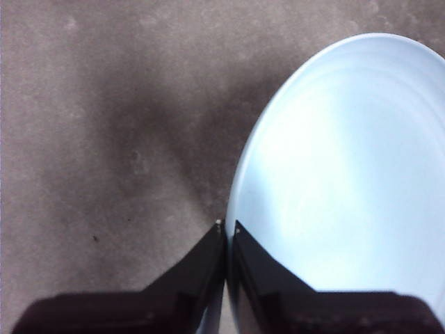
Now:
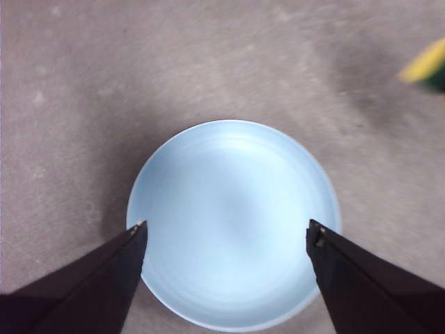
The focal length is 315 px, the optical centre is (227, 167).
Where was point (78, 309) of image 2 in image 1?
on the gripper
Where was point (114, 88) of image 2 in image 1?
[158, 18]
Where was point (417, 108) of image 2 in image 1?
out of view
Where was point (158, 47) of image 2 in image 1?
out of view
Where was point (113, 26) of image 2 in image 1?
out of view
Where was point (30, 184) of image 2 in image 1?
[68, 125]
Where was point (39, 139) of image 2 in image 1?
[74, 74]
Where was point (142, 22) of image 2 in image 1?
out of view
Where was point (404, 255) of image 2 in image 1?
out of view
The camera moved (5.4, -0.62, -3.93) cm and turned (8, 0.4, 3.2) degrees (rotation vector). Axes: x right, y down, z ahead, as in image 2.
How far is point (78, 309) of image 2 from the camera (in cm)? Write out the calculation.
In image 1: it moves with the camera, so can't triangulate
Depth by eye ≈ 8.1 cm
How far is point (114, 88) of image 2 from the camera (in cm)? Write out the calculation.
In image 1: (158, 18)
Lens distortion: small
Corrected for the turn = (158, 18) rotated by (-8, -0.4, -3.2) degrees = (153, 72)
Disparity in x = 153 − 114 = 39 px
Pixels from centre = 153 − 227 = -74 px
Depth = (focal length × move right − pixels from centre × move ahead) ÷ disparity = (315 × 5.4 − (-74) × (-3.93)) ÷ 39 = (1701 − 290.82) ÷ 39 = 1410.18 ÷ 39 = 36.2 cm
